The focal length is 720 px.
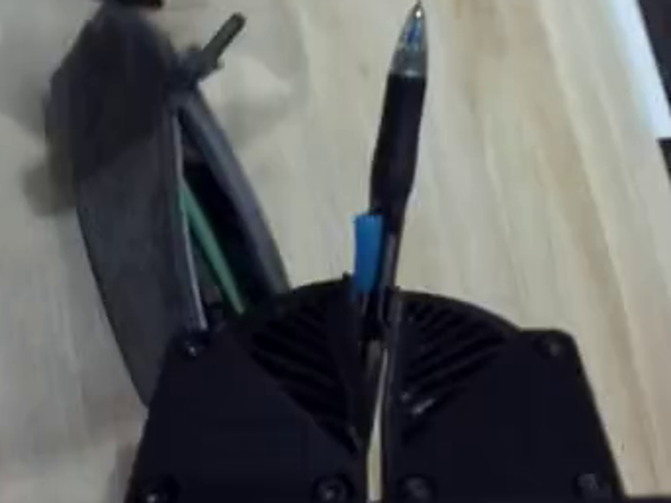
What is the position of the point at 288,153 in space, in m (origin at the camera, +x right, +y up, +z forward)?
(-0.030, 0.063, 0.457)

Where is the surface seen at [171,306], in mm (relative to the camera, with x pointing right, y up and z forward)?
(-80, -27, 356)

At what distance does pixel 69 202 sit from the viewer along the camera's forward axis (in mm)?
400

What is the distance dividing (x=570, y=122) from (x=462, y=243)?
6.02 inches

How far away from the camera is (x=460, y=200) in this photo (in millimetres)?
499

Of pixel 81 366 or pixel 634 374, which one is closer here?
pixel 81 366

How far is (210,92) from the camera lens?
0.45m

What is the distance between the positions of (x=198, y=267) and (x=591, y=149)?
344 mm

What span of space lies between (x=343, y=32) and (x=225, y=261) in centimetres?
20.5

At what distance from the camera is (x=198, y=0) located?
45.8 centimetres

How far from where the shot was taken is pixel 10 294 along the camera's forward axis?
37.8 cm

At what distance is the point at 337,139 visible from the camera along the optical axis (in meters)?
0.47

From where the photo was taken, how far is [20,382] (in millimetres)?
370

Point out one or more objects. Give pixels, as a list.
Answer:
- dark pen (394, 149)

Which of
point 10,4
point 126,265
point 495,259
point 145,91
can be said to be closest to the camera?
point 145,91

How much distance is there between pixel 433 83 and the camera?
514 millimetres

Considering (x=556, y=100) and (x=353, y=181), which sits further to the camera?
(x=556, y=100)

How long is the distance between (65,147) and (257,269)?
13.2 cm
